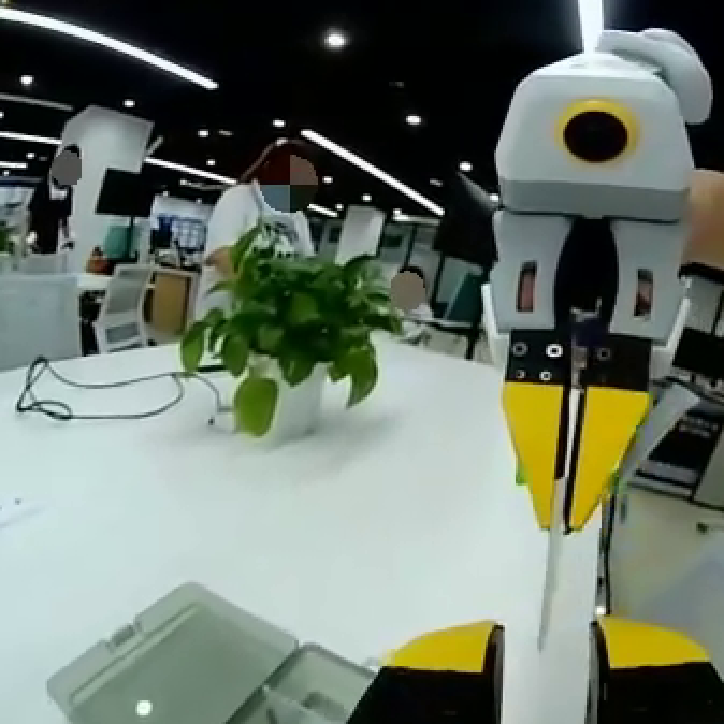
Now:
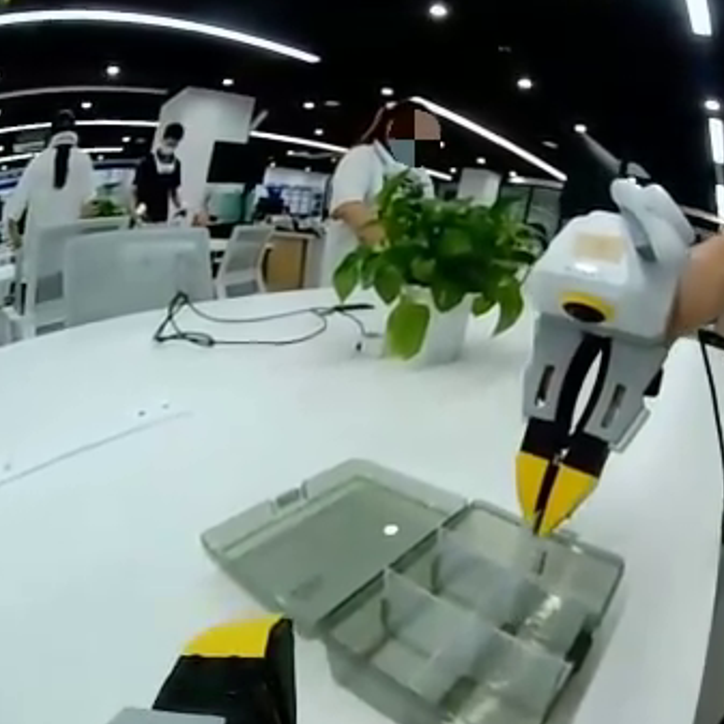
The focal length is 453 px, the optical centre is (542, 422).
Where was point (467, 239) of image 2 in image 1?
[315, 305]
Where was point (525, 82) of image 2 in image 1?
[414, 118]
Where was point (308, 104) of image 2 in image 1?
[202, 132]
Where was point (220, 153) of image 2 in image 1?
[110, 182]
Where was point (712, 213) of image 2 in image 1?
hidden
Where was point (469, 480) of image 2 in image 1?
[310, 597]
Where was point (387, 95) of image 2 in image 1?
[279, 127]
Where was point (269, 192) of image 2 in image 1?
[160, 223]
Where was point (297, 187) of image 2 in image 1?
[187, 219]
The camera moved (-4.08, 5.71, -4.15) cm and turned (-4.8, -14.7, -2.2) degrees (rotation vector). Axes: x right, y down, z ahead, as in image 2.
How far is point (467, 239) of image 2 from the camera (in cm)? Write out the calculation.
Same point in image 1: (315, 305)
Lens distortion: too large to triangulate
Depth ~ 63.2 cm
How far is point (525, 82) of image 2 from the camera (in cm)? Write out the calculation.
Same point in image 1: (414, 118)
Lens distortion: too large to triangulate
Depth ~ 370.8 cm
